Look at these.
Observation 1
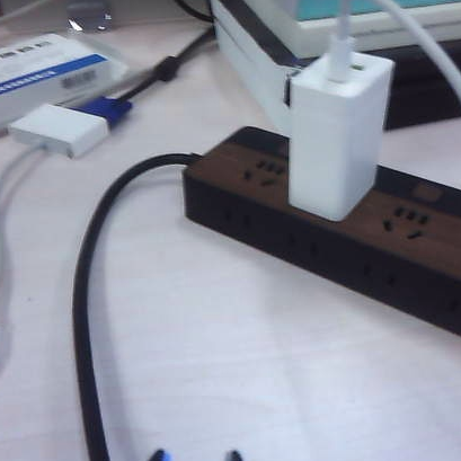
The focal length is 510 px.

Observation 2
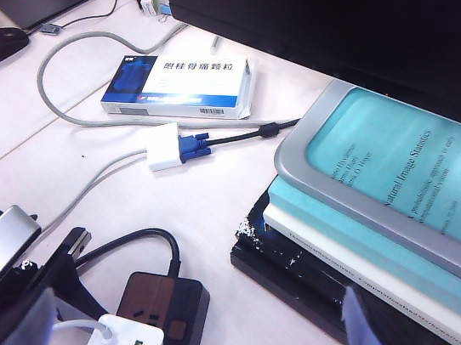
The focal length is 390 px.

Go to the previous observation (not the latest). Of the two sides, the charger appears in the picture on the right.
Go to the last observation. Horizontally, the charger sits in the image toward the left.
